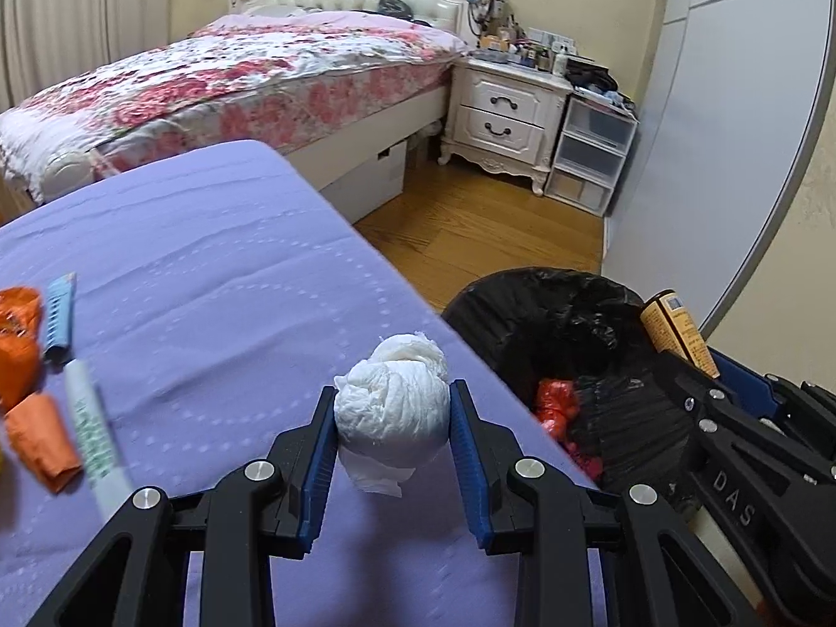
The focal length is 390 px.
> From this photo, how wide is the white tissue wad near (x=393, y=402)? Answer in centimeters.
Approximately 3.1 centimeters.
> how far is the white nightstand near (x=504, y=113) from the purple cloth near (x=225, y=289) in real life
Answer in centimeters.
Estimated: 166.1 centimeters.
> Is the white tissue wad near (x=393, y=402) or the purple cloth near (x=225, y=289) the nearer one?
Pretty sure it's the white tissue wad.
> which one is more distant the white nightstand near (x=504, y=113) or the white tube near (x=110, y=482)
That would be the white nightstand.
> how far away is the white tube near (x=110, y=482) from the white tissue wad near (x=393, y=402)
Answer in centimeters.
Approximately 12.1 centimeters.
